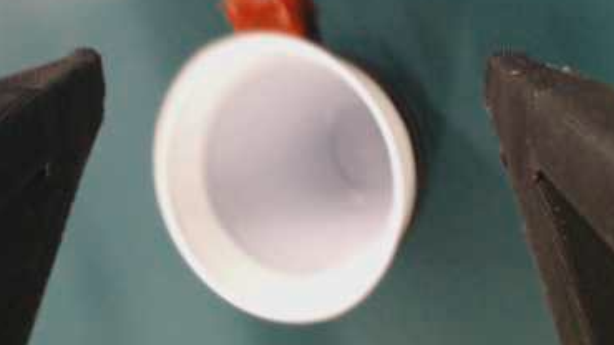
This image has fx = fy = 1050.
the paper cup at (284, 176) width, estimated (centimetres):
8.3
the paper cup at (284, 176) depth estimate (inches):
14.0
